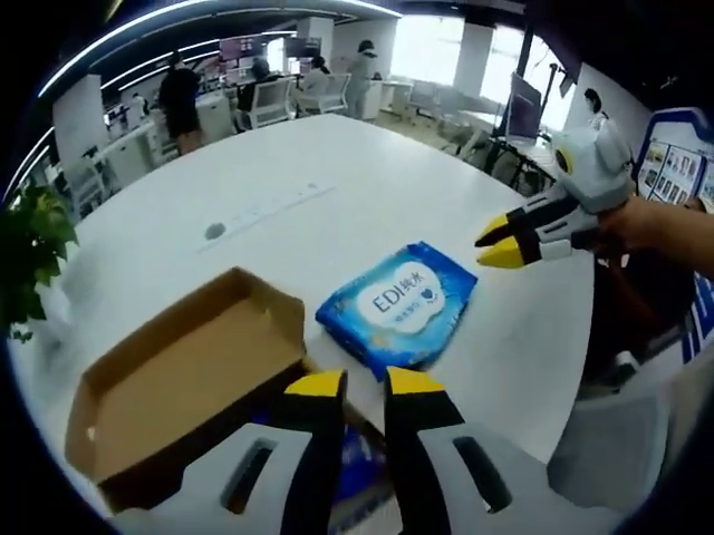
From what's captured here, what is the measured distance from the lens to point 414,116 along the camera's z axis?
3.85m

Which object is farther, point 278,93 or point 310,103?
point 310,103

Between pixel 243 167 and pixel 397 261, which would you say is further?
pixel 243 167

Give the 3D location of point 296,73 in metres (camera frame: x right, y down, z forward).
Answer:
(-1.035, -2.852, 2.507)

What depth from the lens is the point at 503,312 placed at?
0.29m

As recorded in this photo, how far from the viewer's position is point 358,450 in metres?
0.14

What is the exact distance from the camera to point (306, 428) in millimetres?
61

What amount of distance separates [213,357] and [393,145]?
0.71 m

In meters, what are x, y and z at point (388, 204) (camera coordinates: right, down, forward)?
(0.043, -0.115, 0.434)

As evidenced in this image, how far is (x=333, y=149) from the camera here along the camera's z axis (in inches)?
23.64

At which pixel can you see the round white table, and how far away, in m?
[336,224], 0.380 m

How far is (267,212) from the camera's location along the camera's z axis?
15.33 inches

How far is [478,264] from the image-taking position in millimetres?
350

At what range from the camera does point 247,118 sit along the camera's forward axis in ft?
6.18

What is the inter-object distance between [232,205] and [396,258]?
336mm

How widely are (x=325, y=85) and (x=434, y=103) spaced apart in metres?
2.38

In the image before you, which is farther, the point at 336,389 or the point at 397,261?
the point at 397,261

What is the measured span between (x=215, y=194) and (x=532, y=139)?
108.0 cm
